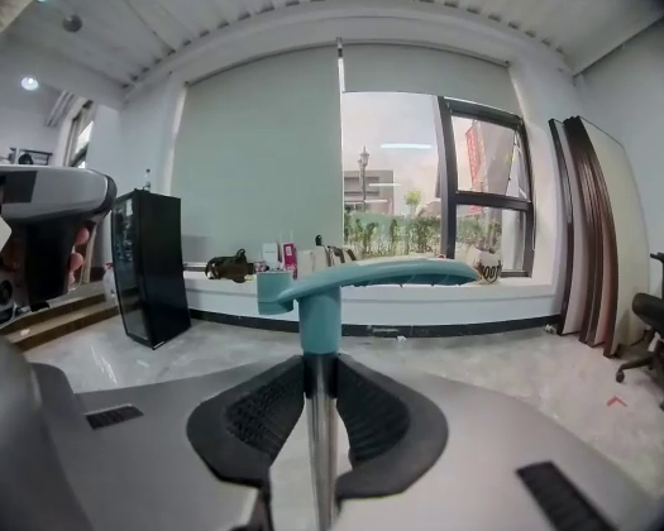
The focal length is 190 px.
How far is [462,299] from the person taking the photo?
49.79 inches

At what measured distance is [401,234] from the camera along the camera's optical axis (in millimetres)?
1631

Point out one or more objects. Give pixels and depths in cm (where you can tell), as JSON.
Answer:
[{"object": "bare metal pole", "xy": [316, 443]}, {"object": "teal grip", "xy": [367, 276]}, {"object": "black cabinet", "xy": [153, 268], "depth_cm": 101.0}]

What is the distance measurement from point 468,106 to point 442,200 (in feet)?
3.23

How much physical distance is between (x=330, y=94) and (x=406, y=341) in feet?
6.93

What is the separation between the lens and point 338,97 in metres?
1.32

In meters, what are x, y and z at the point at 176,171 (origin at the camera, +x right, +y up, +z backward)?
(-1.638, 0.994, -1.535)

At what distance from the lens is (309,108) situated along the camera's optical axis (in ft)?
4.44

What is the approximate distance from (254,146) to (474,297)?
7.169 ft

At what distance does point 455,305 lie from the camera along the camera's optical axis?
1287 millimetres

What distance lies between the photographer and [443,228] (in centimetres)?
151.2

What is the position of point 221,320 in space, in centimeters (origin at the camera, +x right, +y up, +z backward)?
(-96.1, -49.3, -150.6)

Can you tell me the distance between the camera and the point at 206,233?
160.6 centimetres

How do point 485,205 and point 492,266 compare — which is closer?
point 492,266

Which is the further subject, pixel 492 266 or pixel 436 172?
pixel 436 172

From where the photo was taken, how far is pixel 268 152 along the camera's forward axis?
1447 mm

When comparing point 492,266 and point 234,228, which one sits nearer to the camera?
point 492,266

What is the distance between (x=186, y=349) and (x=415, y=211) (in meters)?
2.08
